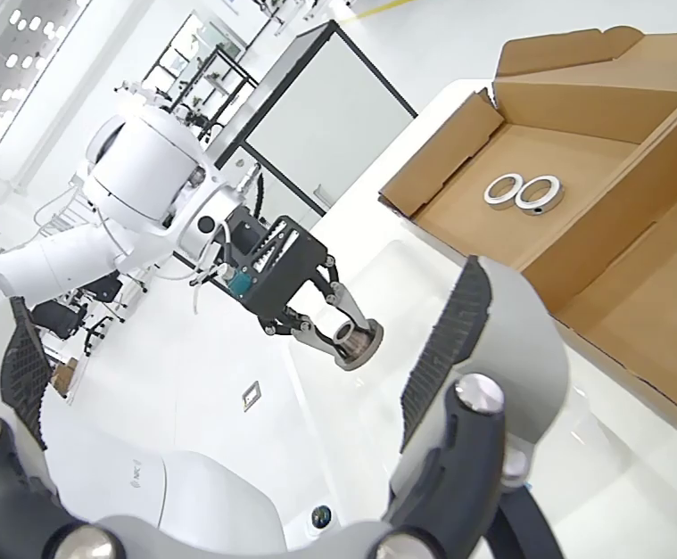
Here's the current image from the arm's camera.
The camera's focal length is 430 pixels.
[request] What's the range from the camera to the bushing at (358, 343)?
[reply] about 39.1 cm
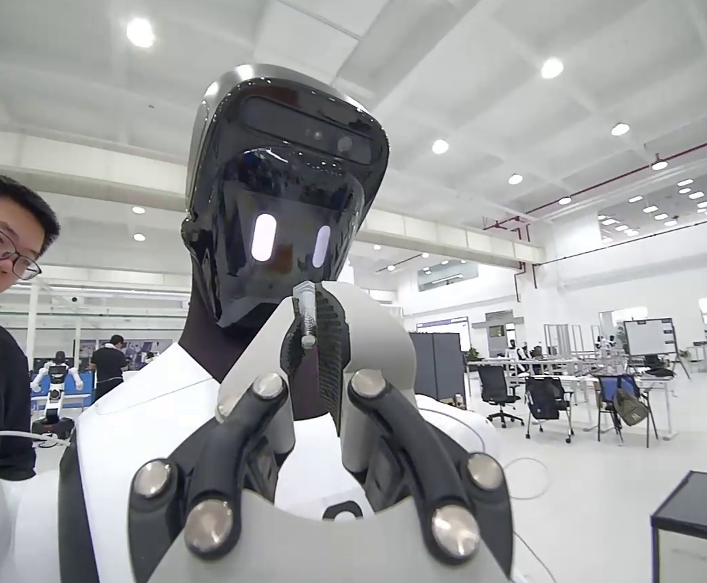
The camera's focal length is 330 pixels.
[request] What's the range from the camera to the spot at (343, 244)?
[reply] about 30.3 cm
